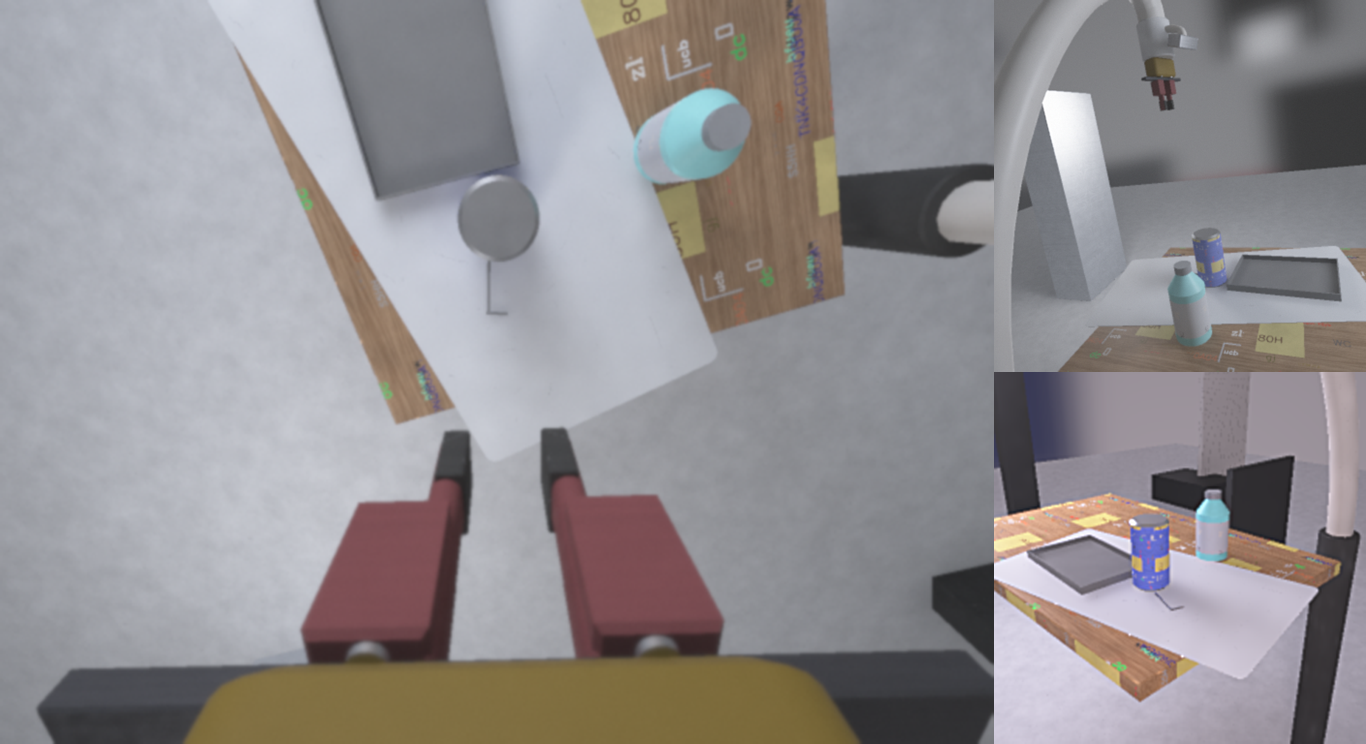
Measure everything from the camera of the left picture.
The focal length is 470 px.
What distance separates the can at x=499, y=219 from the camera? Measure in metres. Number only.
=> 0.371
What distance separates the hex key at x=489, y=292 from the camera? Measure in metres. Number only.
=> 0.509
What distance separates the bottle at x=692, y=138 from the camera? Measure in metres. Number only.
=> 0.360
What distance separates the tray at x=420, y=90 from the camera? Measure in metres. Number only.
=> 0.445
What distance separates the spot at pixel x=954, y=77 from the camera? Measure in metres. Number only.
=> 0.995
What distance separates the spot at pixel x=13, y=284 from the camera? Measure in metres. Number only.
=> 1.143
